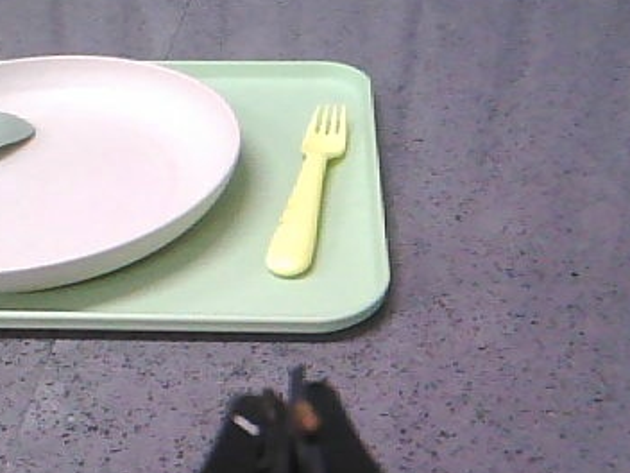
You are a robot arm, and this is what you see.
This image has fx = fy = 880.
Compute the depth of the surface at column 326, row 244 in camera coordinates.
around 43.7 centimeters
how far away is the surface at column 416, row 2 from the surface at column 11, row 9
around 32.6 centimeters
Give the 3D distance separating the surface at column 573, row 111 and the surface at column 97, row 197.
around 29.6 centimeters
What is the depth value of the surface at column 435, row 353?
around 37.8 centimeters
In this picture, how far from the camera is the surface at column 346, row 190?
around 47.8 centimeters
Please give distance of the surface at column 346, row 190 from the surface at column 435, row 353.
around 13.0 centimeters
Hey, which is nearer the camera, the surface at column 573, row 111 or the surface at column 416, row 2?
the surface at column 573, row 111
Report the depth value at the surface at column 11, row 9.
around 69.8 centimeters
